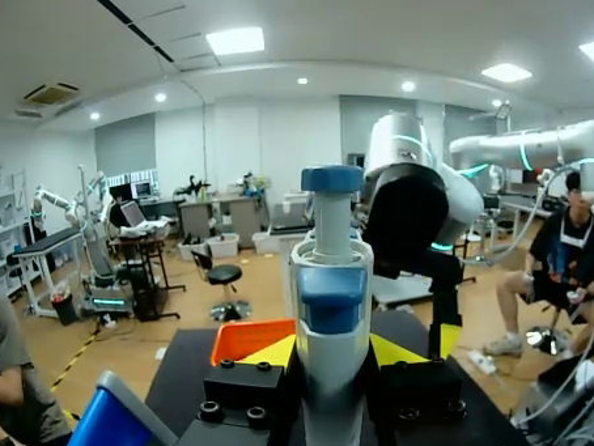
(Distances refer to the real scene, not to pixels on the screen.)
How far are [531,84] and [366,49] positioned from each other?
2963 mm

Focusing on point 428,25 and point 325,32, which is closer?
point 428,25

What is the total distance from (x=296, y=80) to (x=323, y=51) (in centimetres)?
97.6

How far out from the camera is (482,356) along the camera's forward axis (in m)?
1.304

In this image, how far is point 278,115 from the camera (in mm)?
4917

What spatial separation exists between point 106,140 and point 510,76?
7486mm

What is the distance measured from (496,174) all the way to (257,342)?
17.220 ft

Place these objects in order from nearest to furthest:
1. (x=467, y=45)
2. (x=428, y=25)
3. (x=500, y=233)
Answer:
1. (x=428, y=25)
2. (x=467, y=45)
3. (x=500, y=233)

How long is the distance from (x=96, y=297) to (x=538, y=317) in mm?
3967

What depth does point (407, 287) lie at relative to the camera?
7.456 feet

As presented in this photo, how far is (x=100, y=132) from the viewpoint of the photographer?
4.727 metres

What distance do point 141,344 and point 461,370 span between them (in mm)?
2130

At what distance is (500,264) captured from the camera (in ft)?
8.828

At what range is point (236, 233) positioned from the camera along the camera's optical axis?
3924 mm

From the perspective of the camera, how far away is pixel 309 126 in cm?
503.4

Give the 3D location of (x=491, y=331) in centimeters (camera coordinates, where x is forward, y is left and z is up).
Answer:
(156.9, -141.5, -80.6)

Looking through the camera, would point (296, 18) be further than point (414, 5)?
Yes

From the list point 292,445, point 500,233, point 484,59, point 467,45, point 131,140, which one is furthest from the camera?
point 131,140

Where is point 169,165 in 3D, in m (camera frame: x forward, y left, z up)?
(5.055, 2.560, 1.146)

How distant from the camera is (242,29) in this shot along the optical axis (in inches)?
88.61

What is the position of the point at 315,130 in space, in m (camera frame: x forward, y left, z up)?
(5.064, -0.332, 1.763)

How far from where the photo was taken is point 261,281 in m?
2.868

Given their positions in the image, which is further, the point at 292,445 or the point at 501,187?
the point at 501,187
